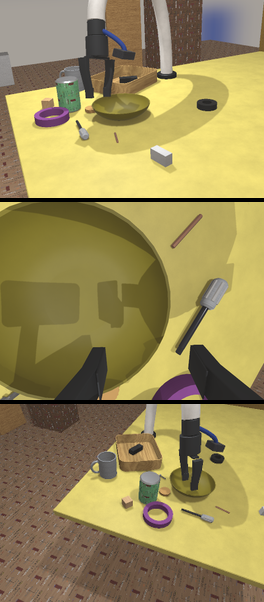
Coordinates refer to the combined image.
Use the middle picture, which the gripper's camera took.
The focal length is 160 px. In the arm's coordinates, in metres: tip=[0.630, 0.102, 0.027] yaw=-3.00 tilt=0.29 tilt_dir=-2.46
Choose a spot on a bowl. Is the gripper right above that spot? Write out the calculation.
Bowl: at (76, 295)
Going straight down, the gripper lands at: (131, 333)
Offset right in the image ~ -0.060 m
Offset up in the image ~ 0.049 m
Image right, in the arm's axes = (cos(yaw), sin(yaw)) = (cos(-3.00), sin(-3.00)) = (-0.990, -0.141)
Image up, in the arm's axes = (-sin(yaw), cos(yaw)) = (0.141, -0.990)
Move = offset right * image right + offset up * image up = -0.060 * (-0.990, -0.141) + 0.049 * (0.141, -0.990) = (0.066, -0.040) m
New position = tip + move = (0.630, 0.102) + (0.066, -0.040) = (0.696, 0.062) m
Length of the move = sqrt(0.066**2 + (-0.040)**2) = 0.077 m
Lined up (within 0.02 m)? 0.077 >= 0.02, so no
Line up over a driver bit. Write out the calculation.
Driver bit: at (187, 231)
Going straight down, the gripper lands at: (131, 333)
Offset right in the image ~ 0.079 m
Offset up in the image ~ 0.121 m
Image right, in the arm's axes = (cos(yaw), sin(yaw)) = (cos(-3.00), sin(-3.00)) = (-0.990, -0.141)
Image up, in the arm's axes = (-sin(yaw), cos(yaw)) = (0.141, -0.990)
Move = offset right * image right + offset up * image up = 0.079 * (-0.990, -0.141) + 0.121 * (0.141, -0.990) = (-0.061, -0.131) m
New position = tip + move = (0.630, 0.102) + (-0.061, -0.131) = (0.569, -0.029) m
Length of the move = sqrt((-0.061)**2 + (-0.131)**2) = 0.145 m
Lined up before moving (within 0.02 m)? 0.145 >= 0.02, so no
